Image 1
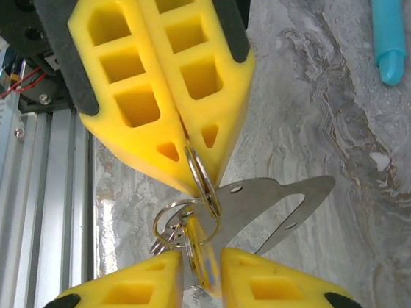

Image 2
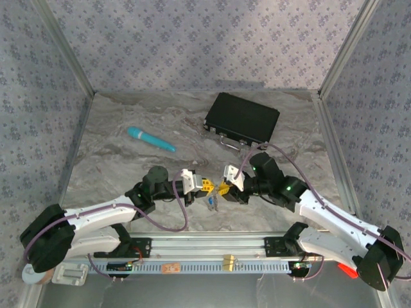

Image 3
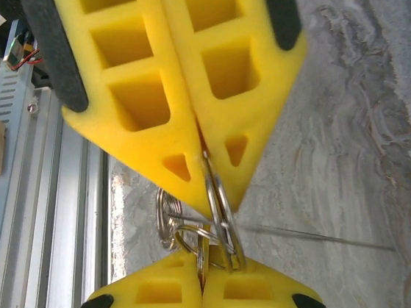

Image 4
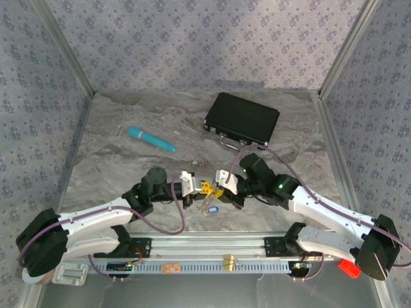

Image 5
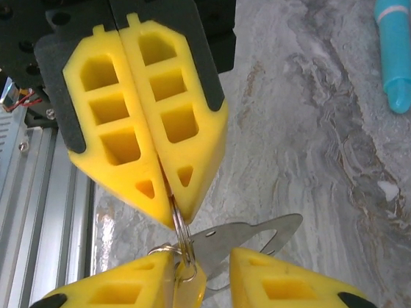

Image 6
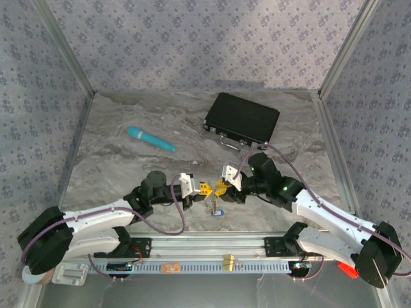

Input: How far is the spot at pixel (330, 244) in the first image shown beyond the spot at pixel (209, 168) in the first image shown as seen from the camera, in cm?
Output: 17.3cm
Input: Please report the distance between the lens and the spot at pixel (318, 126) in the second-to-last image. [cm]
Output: 33.5cm
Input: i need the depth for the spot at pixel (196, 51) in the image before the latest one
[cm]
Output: 9.0cm
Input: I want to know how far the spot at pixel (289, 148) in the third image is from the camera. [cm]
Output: 28.1cm
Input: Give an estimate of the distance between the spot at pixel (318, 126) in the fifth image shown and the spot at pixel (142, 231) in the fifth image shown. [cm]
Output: 22.6cm
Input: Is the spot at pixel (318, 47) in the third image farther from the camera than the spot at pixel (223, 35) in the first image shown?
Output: yes
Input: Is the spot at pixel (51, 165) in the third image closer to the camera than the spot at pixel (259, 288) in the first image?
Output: no
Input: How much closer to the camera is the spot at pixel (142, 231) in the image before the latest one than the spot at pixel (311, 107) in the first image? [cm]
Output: 6.5cm
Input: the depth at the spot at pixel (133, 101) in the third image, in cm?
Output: 6.2cm
